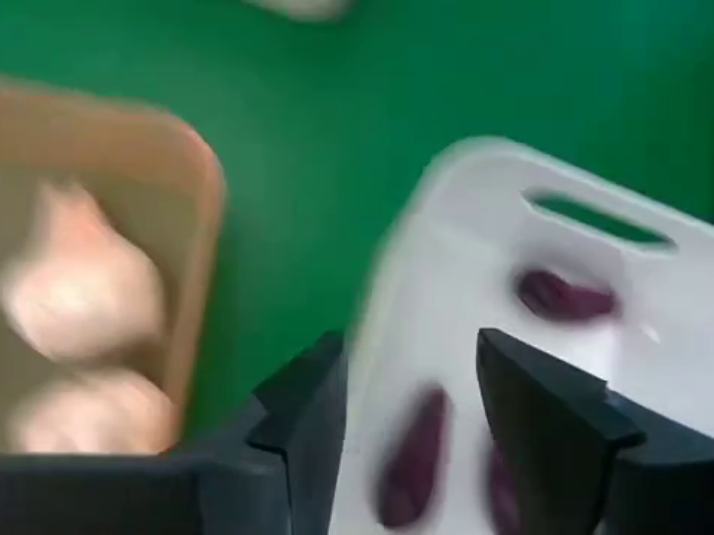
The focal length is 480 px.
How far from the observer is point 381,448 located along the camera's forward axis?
0.208m

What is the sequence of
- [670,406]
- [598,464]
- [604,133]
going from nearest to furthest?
[598,464], [670,406], [604,133]

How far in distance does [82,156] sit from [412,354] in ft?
0.508

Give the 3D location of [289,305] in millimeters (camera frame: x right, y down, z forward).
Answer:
(-29, 17, 210)

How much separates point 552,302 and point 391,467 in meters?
0.100

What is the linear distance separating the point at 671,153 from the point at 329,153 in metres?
0.190

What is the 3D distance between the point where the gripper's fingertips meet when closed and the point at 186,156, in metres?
0.102

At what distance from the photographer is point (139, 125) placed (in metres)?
0.149

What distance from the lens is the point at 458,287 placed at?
221mm

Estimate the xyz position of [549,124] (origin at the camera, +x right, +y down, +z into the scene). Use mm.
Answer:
(99, -74, 246)

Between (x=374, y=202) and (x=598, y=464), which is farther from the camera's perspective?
(x=374, y=202)

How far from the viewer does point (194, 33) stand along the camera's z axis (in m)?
0.211

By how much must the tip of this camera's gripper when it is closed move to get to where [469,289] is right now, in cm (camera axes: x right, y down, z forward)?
(4.0, -1.0, 11.2)

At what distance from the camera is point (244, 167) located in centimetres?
21.1

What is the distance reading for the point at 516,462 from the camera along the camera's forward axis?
8.4cm

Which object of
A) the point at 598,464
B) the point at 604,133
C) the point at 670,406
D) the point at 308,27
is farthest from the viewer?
the point at 604,133

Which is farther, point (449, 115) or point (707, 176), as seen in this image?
point (707, 176)

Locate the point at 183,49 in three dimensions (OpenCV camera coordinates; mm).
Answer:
(-75, -94, 210)

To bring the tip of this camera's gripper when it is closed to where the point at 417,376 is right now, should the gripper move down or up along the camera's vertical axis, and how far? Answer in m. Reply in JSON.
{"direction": "down", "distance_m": 0.029}

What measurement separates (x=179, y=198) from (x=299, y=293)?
0.064 meters

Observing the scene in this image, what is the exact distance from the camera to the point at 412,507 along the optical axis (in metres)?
0.201

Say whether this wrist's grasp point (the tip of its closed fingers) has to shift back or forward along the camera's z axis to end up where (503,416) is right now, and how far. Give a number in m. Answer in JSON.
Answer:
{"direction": "back", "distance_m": 0.020}

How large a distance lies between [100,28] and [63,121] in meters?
0.073

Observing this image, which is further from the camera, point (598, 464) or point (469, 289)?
point (469, 289)

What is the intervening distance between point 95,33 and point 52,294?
0.119 meters

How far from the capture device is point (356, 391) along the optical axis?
20.8 cm

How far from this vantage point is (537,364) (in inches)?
3.26
